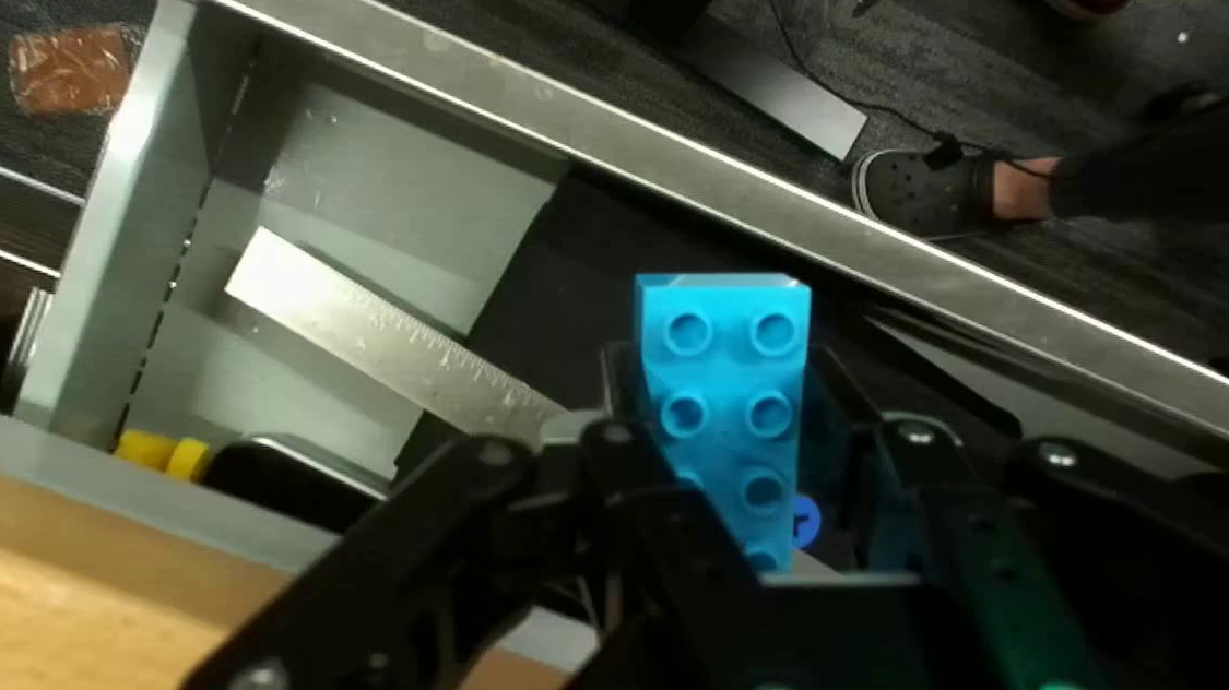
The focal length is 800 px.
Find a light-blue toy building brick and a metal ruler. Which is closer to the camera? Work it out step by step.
Light-blue toy building brick: at (722, 321), depth: about 15.4 cm
Metal ruler: at (285, 283), depth: about 29.7 cm
Compare the depths: 15.4 < 29.7
Answer: light-blue toy building brick
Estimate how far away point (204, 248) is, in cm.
31.2
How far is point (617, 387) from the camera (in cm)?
14.6
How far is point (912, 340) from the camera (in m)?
0.326
